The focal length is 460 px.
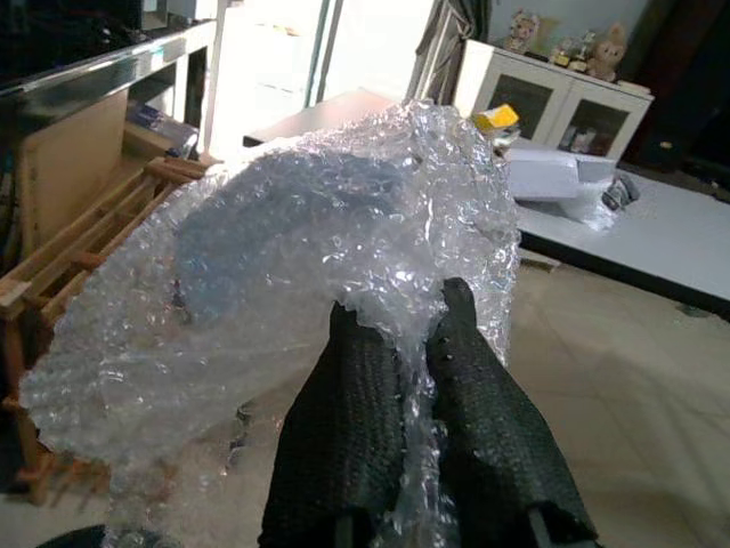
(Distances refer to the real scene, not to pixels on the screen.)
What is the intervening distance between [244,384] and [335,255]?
0.128 feet

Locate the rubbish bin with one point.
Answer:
[70,537]

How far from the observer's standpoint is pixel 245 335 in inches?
4.31

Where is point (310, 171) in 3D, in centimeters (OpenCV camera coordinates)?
(-1.2, -2.3, 10.7)

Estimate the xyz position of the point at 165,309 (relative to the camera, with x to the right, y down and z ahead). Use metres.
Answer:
(-0.053, 0.010, 0.124)

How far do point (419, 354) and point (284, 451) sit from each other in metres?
0.026

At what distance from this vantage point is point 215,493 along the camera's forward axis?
114 mm

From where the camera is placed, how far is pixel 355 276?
0.299 ft

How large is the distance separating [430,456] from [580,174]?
63.3 cm

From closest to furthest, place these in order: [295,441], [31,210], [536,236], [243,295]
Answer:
[295,441] < [243,295] < [536,236] < [31,210]

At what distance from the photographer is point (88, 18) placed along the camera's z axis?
0.863 meters

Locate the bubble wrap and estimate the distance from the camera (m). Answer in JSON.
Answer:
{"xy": [308, 263], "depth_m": 0.102}

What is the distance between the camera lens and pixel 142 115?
44.75 inches

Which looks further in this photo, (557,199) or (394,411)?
(557,199)

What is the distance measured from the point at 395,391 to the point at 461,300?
3.0 cm

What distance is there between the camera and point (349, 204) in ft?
0.335

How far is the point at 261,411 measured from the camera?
0.109 metres

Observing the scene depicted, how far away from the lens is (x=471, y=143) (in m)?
0.124

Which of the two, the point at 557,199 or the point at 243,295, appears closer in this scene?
the point at 243,295
